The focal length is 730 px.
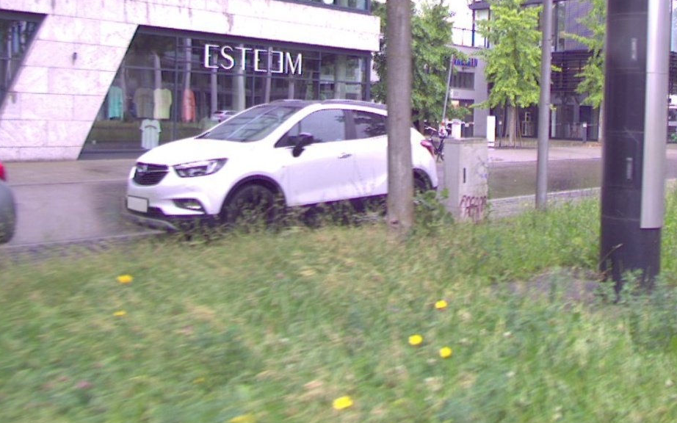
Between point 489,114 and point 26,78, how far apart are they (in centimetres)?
2556

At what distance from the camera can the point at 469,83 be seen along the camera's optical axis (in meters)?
44.4

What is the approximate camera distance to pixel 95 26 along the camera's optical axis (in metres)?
18.1

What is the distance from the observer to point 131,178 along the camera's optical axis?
832 centimetres

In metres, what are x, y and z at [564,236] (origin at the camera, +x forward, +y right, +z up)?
(7.05, 2.20, -0.24)

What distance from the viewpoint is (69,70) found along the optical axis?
701 inches

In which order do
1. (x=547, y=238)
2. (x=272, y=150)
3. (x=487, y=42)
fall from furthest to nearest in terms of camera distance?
(x=487, y=42)
(x=272, y=150)
(x=547, y=238)

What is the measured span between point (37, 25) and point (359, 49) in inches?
404

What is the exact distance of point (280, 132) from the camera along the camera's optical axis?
27.5 feet

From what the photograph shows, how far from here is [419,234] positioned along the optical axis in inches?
274

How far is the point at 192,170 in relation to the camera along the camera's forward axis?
7819 millimetres

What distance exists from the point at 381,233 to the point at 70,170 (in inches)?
413

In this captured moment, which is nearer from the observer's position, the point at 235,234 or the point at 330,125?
the point at 235,234

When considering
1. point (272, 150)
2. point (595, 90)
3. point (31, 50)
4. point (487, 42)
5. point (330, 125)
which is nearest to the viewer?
point (272, 150)

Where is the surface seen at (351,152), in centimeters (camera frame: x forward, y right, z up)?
(895, 16, 71)

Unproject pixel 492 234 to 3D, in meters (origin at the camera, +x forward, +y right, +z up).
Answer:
(7.55, 1.60, -0.23)

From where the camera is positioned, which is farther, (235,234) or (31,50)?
(31,50)

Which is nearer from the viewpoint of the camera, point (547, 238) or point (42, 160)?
point (547, 238)

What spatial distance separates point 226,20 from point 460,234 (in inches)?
587

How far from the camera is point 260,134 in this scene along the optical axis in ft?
26.9

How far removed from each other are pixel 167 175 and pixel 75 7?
11700 millimetres

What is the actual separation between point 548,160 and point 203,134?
15.5ft

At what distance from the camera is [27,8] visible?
17.0 metres
